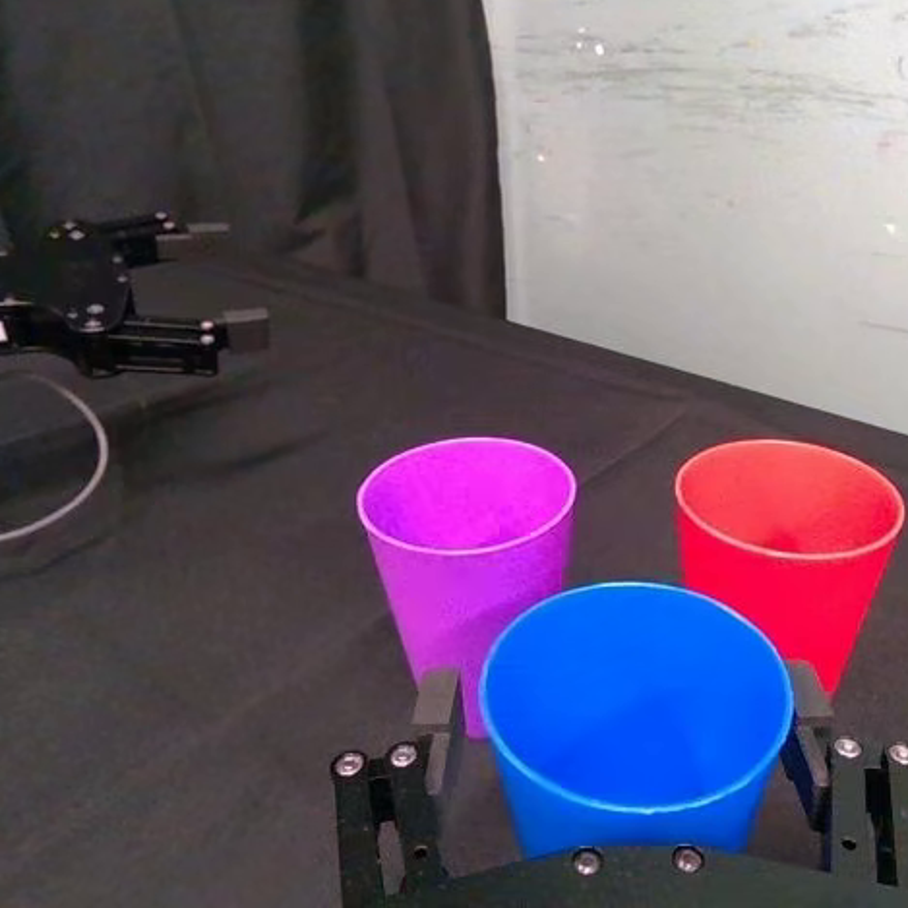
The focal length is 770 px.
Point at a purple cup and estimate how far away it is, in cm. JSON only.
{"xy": [465, 515], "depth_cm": 26.1}
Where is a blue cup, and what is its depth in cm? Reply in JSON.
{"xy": [635, 703], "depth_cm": 19.4}
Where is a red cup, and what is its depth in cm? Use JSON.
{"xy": [786, 525], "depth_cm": 25.7}
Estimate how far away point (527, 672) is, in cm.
17.7
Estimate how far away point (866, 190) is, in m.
0.66
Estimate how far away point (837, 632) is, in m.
0.21
